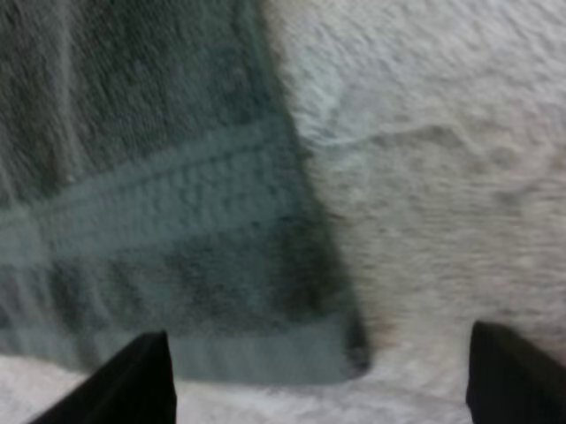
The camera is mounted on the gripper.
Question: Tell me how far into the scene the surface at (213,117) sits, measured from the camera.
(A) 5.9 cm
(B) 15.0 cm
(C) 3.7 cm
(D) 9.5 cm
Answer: B

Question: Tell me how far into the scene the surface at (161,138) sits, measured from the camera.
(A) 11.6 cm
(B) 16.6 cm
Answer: B

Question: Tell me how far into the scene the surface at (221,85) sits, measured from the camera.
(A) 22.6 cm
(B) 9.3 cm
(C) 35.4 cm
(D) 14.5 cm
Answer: D

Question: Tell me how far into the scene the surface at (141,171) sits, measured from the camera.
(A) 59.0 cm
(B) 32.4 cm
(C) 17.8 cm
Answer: C

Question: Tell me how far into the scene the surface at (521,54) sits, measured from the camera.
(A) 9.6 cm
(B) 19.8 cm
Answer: A

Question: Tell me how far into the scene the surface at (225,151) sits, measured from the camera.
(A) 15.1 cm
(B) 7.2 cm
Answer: A

